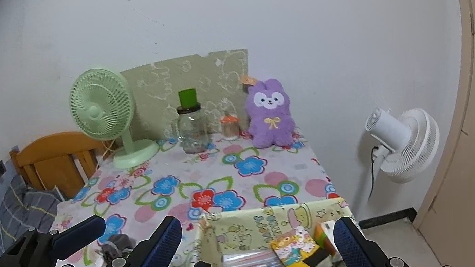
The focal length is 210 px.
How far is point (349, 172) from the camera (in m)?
0.88
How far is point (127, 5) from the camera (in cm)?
45.2
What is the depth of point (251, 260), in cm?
28.3
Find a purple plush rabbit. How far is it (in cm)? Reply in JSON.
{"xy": [267, 103], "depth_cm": 59.3}
